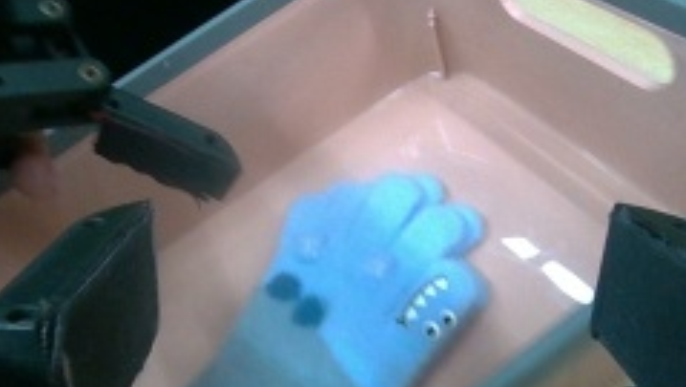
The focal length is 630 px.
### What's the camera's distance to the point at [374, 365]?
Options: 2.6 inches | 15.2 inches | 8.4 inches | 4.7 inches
8.4 inches

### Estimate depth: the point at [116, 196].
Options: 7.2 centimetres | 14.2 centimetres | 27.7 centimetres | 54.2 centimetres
27.7 centimetres

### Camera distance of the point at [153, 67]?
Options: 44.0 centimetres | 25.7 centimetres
25.7 centimetres

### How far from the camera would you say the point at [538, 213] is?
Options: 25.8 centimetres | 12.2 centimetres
25.8 centimetres

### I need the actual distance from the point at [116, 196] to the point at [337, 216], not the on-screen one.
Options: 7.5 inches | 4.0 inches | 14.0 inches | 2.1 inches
4.0 inches

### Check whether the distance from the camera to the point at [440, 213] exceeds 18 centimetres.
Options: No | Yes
Yes

